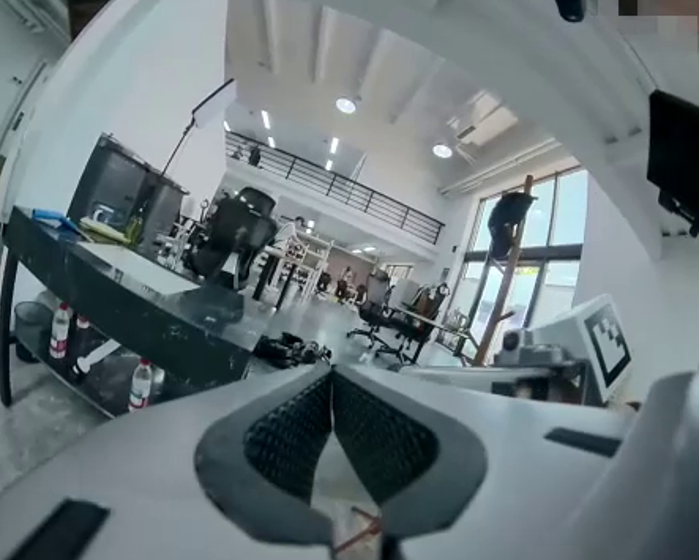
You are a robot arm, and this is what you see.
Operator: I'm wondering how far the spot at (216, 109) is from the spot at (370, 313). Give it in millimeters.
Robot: 3029 mm.
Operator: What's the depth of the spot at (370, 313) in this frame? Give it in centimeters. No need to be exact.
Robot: 346 cm.
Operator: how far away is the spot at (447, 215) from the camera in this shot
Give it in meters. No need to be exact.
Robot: 6.99 m.
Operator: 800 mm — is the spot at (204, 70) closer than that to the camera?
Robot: Nope.
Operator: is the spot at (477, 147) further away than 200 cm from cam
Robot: Yep.
